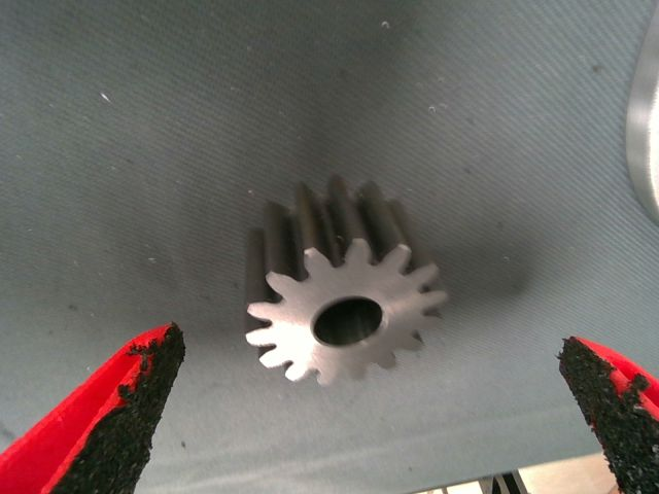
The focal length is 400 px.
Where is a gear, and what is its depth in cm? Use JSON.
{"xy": [346, 298], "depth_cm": 8.0}
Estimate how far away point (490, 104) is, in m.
0.084
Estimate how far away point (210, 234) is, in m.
0.092
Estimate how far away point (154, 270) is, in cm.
9.5
